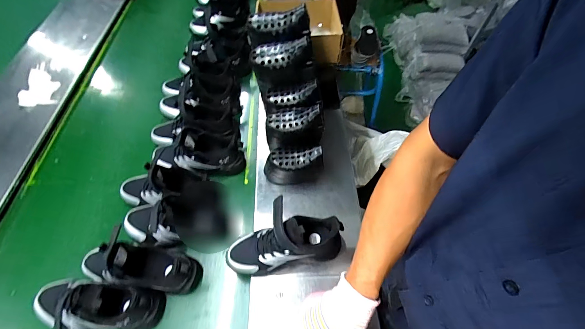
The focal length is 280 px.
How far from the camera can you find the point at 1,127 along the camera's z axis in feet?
2.633

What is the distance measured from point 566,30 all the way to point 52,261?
86.4 centimetres

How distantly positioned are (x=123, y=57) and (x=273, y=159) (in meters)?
0.746

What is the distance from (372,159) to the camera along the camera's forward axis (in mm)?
1133

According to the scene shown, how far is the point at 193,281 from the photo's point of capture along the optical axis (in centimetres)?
56.2

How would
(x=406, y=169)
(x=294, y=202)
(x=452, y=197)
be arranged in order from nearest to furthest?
(x=452, y=197), (x=406, y=169), (x=294, y=202)

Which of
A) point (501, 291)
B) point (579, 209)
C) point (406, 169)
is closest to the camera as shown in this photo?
point (579, 209)

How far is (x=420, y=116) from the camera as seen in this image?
1.655 m

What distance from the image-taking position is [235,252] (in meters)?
0.536

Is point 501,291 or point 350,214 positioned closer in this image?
point 501,291

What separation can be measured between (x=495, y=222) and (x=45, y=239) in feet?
2.695

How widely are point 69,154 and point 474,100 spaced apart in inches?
34.46

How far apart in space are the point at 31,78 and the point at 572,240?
1.179 meters

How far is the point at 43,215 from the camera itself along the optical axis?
2.100 ft

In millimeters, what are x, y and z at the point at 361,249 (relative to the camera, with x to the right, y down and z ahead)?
(93, 115, 380)

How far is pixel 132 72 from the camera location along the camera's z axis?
3.263ft

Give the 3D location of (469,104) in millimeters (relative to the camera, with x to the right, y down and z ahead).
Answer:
(168, -57, 268)

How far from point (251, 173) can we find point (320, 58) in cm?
43.2

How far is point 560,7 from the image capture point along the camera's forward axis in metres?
0.186

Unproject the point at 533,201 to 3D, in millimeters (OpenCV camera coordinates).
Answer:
(169, 26, 198)

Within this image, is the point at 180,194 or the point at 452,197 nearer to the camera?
the point at 452,197

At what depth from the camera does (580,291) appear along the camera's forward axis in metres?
0.177

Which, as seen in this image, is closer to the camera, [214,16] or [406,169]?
[406,169]
